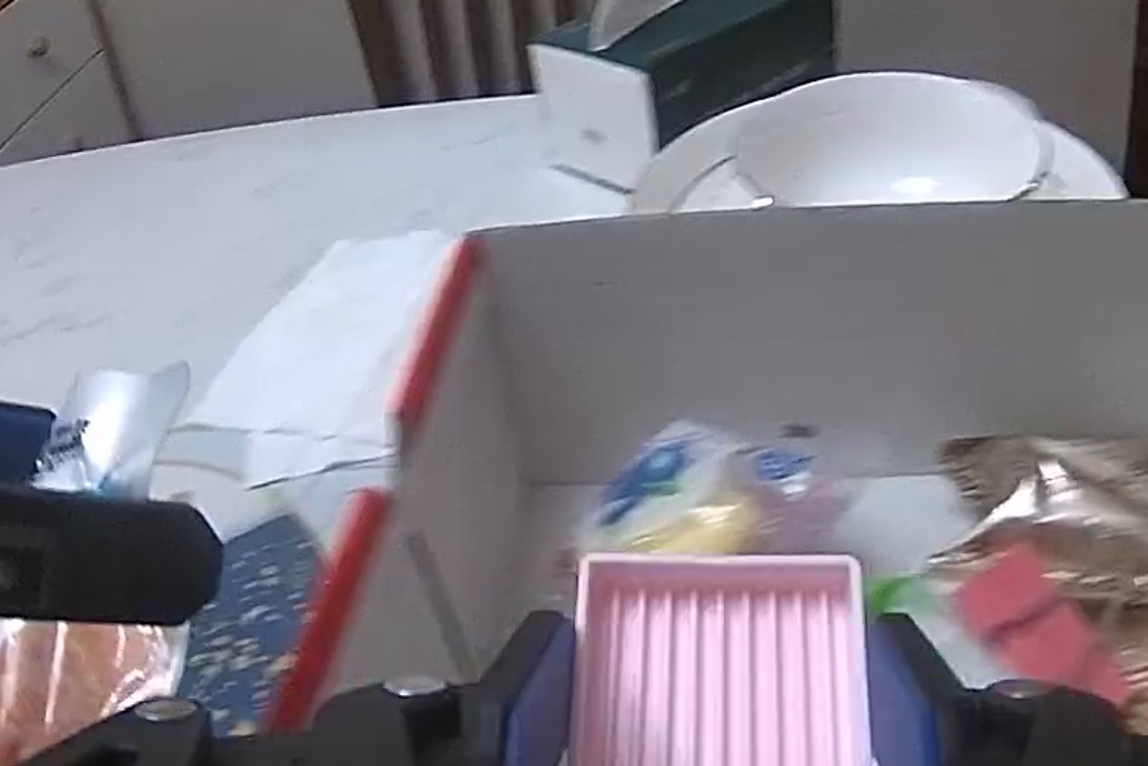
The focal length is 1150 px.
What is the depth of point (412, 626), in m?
0.28
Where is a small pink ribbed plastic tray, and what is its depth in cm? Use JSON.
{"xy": [718, 719], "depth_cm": 14.6}
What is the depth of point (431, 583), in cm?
29.3
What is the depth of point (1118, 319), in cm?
35.2
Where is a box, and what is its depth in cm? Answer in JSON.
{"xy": [727, 45], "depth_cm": 55.3}
